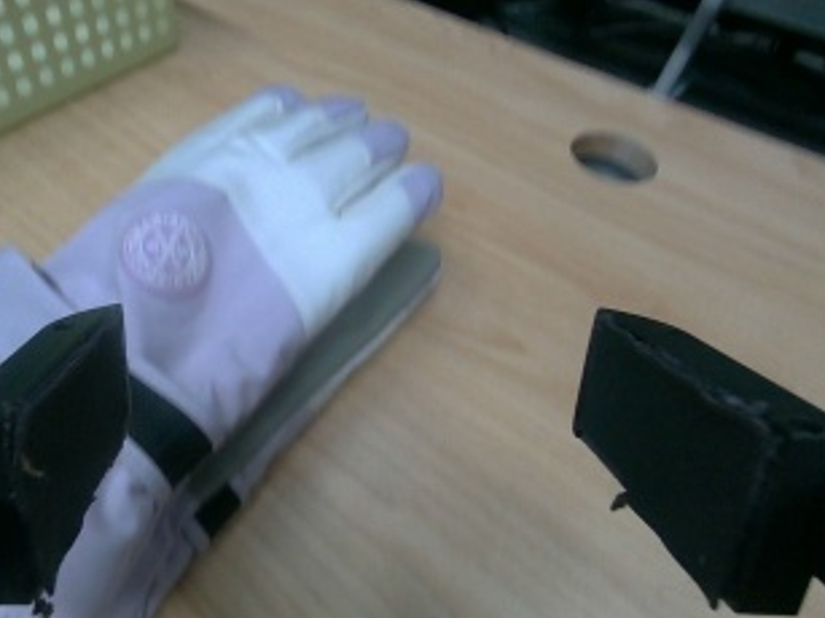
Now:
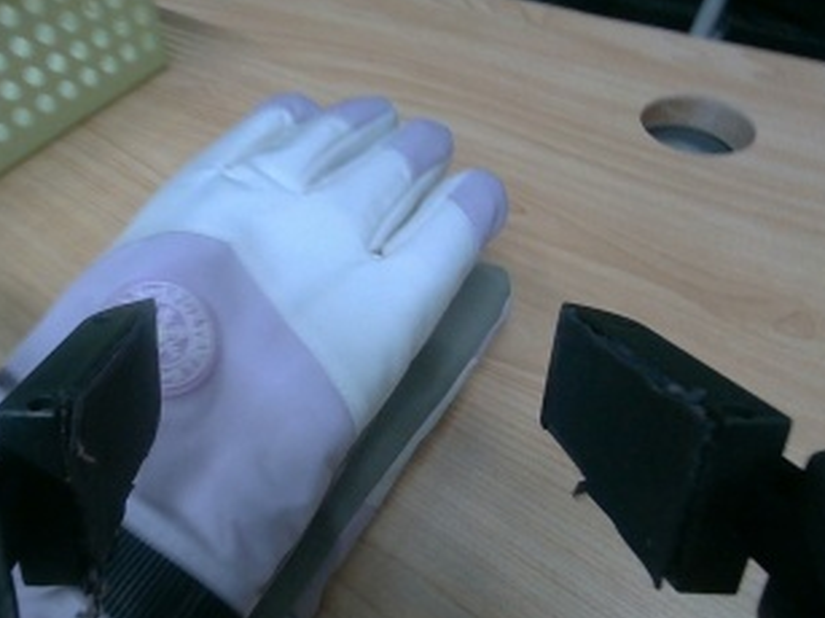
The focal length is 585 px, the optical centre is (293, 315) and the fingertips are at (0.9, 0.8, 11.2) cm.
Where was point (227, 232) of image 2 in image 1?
[224, 184]
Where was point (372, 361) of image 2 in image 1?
[322, 289]
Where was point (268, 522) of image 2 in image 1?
[236, 384]
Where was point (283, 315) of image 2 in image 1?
[261, 250]
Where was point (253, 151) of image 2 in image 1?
[250, 127]
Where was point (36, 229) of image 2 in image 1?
[50, 175]
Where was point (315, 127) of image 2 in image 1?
[300, 115]
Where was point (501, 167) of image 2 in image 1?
[447, 168]
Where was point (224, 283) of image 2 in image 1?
[218, 221]
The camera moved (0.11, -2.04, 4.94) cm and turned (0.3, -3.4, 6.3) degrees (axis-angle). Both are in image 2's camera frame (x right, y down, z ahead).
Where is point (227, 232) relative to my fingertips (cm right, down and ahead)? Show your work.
In image 1: (224, 184)
Lens distortion: small
With the camera's turn undone = (224, 184) rotated by (-0.3, 3.4, -6.3) degrees = (245, 194)
Disparity in y = 194 - 232 = -38 px
Pixels from centre = 194 - 315 = -121 px
Depth = (focal length * move down - pixels from centre * move ahead) / disparity = (585 * (-2.04) - (-121) * 4.94) / (-38) = (-1193.4 - (-597.74)) / (-38) = -595.66 / (-38) = 15.7 cm
Right of the camera = (x - centre x) * depth / focal length = (227 - 293) * 15.7 / 585 = -1.8 cm
Down from the camera = (y - centre y) * depth / focal length = (232 - 315) * 15.7 / 585 = -2.2 cm
From the fingertips = (right, down, depth) - fingertips = (-1.8, -2.2, 15.7) - (0.9, 0.8, 11.2) = (-2.7, -3.0, 4.5) cm
If I closed now, would that point be between the fingertips? no
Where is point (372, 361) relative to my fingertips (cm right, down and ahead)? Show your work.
In image 1: (322, 289)
Lens distortion: small
With the camera's turn undone = (322, 289) rotated by (-0.3, 3.4, -6.3) degrees = (354, 287)
Disparity in y = 287 - 361 = -74 px
Pixels from centre = 287 - 315 = -28 px
Depth = (focal length * move down - pixels from centre * move ahead) / disparity = (585 * (-2.04) - (-28) * 4.94) / (-74) = (-1193.4 - (-138.32)) / (-74) = -1055.08 / (-74) = 14.3 cm
Right of the camera = (x - centre x) * depth / focal length = (372 - 293) * 14.3 / 585 = 1.9 cm
Down from the camera = (y - centre y) * depth / focal length = (361 - 315) * 14.3 / 585 = 1.1 cm
From the fingertips = (right, down, depth) - fingertips = (1.9, 1.1, 14.3) - (0.9, 0.8, 11.2) = (1.0, 0.3, 3.1) cm
If I closed now, would that point be between the fingertips? no
